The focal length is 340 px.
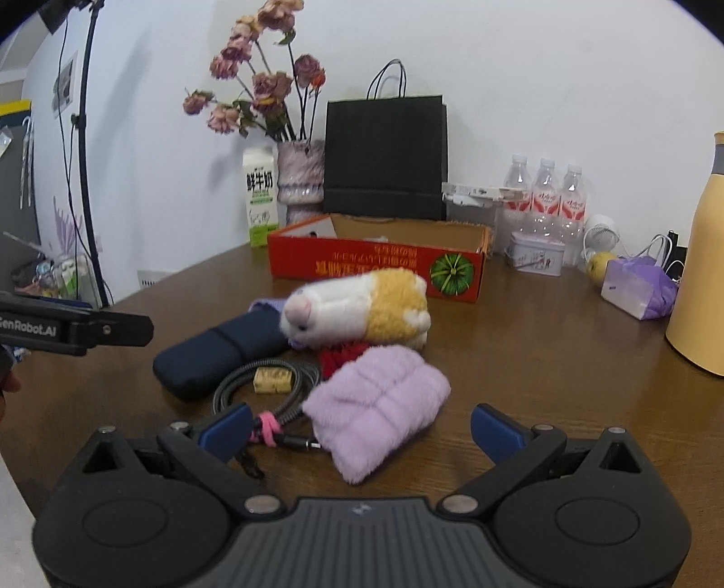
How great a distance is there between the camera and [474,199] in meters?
0.577

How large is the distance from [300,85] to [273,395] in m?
0.606

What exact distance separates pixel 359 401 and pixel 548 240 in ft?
1.820

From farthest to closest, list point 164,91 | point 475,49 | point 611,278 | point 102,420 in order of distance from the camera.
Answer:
point 164,91 → point 475,49 → point 611,278 → point 102,420

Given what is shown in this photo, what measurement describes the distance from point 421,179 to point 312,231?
0.768 feet

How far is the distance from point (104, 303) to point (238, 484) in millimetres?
1017

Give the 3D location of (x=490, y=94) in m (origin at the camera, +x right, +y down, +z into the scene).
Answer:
(0.277, -0.502, 0.563)

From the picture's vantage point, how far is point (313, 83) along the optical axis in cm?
48.2

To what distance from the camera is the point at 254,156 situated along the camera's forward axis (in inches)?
26.24

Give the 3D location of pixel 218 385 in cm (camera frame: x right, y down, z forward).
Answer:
(-12.3, 5.1, 26.7)

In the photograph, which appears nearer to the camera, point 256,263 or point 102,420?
point 102,420

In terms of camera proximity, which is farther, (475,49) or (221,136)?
(221,136)

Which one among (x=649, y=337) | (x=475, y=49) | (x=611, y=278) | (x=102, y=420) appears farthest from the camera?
(x=475, y=49)

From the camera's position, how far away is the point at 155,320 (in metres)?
0.402

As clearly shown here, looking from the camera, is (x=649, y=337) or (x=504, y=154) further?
(x=504, y=154)

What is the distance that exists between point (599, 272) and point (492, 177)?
31.6 centimetres

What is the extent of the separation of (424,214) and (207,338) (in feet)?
1.591

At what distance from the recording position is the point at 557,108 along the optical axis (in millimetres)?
518

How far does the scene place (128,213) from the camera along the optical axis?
3.614 ft

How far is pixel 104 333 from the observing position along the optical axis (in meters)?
0.141

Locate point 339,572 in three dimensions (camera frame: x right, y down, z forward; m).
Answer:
(-0.003, 0.036, 0.040)

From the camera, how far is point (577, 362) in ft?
0.984

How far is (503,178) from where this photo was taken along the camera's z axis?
640 mm
